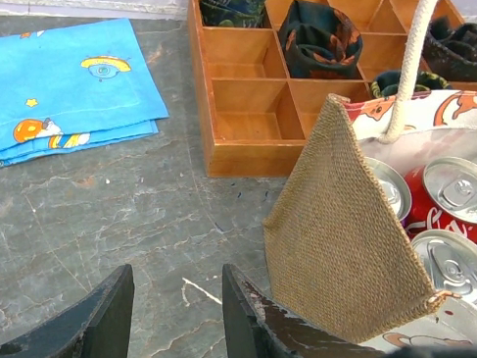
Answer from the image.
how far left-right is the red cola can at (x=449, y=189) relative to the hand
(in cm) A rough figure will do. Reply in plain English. The side-to-side move that centers the gripper on the red cola can at (x=449, y=189) is 18 cm right.
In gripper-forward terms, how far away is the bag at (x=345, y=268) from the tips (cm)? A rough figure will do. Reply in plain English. Moving straight along its axis, the tool tip reaches the level of the bag at (x=345, y=268) after 4 cm.
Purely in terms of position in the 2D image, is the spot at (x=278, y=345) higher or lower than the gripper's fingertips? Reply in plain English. In the 2D image, the spot at (x=278, y=345) appears lower than the gripper's fingertips.
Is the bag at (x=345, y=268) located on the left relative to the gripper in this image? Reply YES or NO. NO
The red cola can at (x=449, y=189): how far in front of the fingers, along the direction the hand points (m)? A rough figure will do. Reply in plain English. The remaining forward travel before the fingers are even with the red cola can at (x=449, y=189) is 0.09 m.
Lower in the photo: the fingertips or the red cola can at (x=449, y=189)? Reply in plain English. In the photo, the fingertips appear lower than the red cola can at (x=449, y=189).
